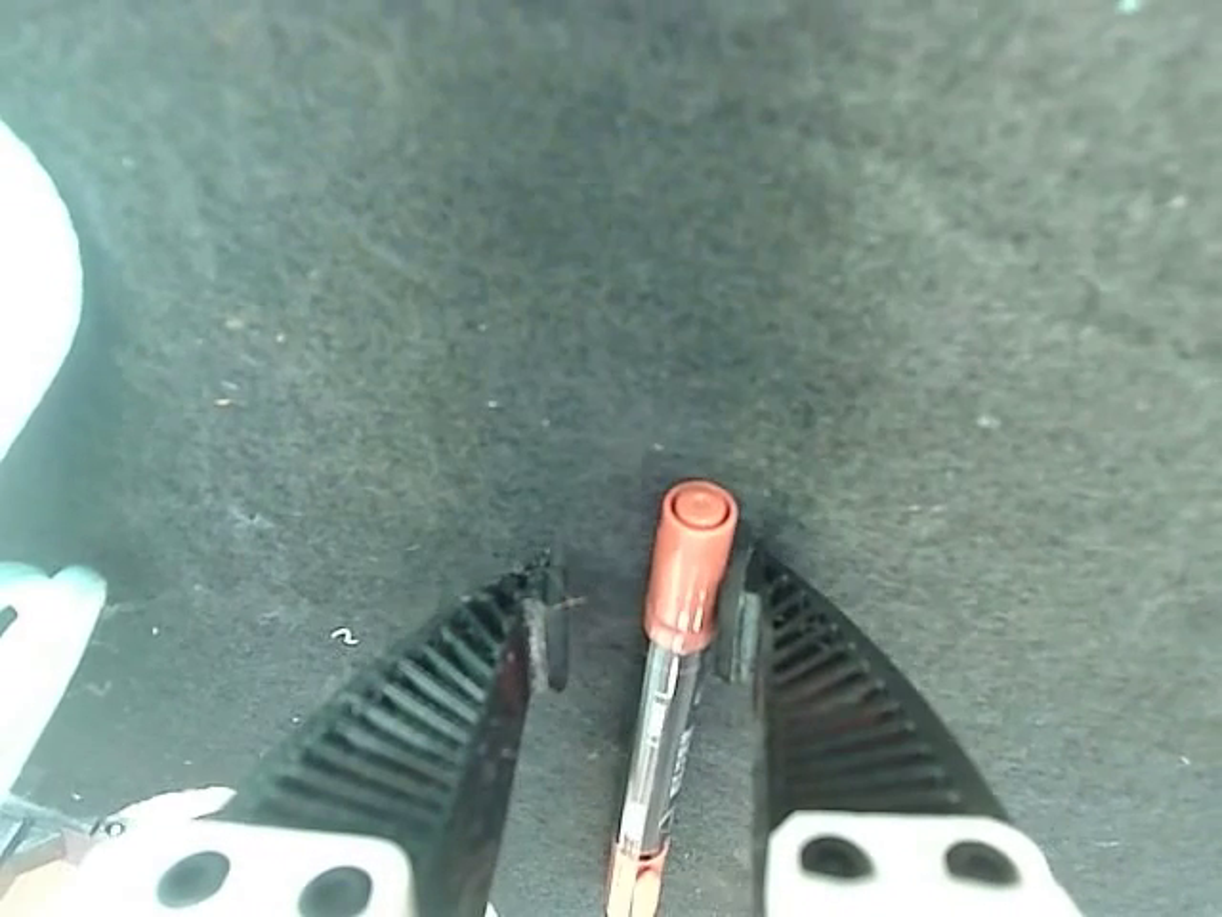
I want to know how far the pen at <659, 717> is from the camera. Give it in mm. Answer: 143 mm.
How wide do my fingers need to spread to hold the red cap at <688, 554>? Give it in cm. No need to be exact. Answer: 1 cm.
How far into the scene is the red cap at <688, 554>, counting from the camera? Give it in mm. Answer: 119 mm.
